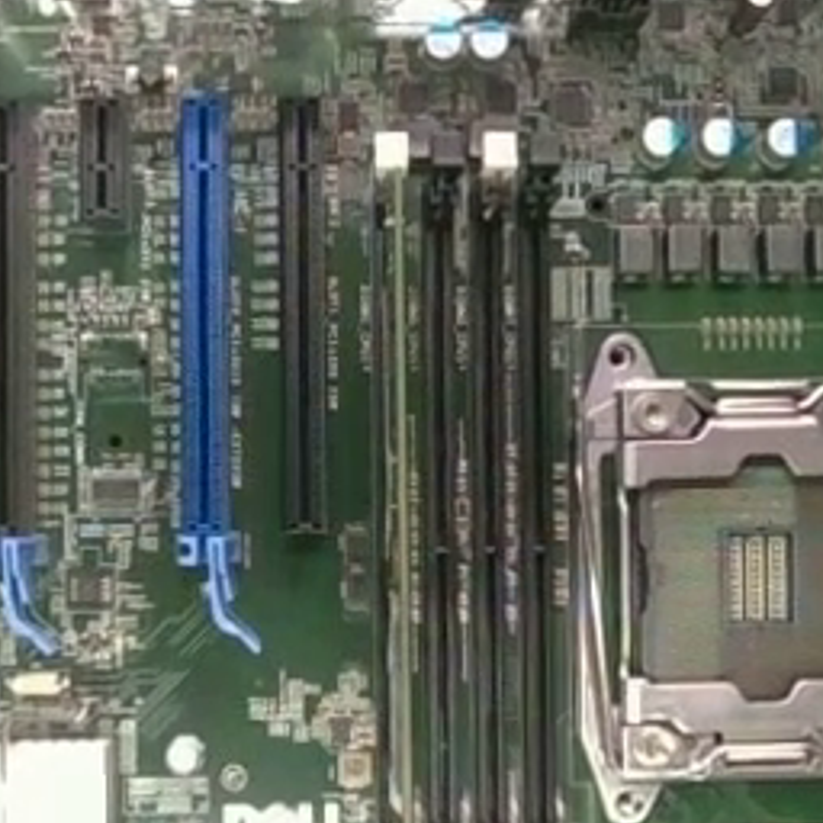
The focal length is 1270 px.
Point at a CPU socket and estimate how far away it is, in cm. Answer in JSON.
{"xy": [760, 580], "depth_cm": 26.9}
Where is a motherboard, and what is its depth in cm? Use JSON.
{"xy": [467, 393], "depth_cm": 27.0}
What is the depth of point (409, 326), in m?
0.270
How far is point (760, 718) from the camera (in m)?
0.265
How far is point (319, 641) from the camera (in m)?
0.269
